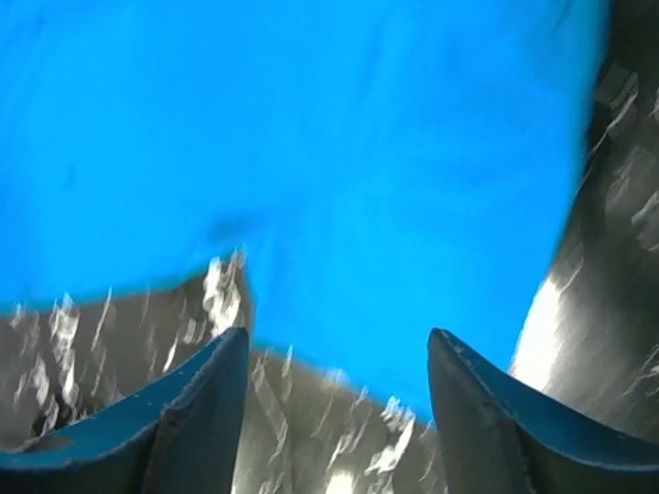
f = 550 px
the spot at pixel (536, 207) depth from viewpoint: 30 cm
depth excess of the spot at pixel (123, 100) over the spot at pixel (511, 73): 9 cm
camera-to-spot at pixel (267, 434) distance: 40 cm
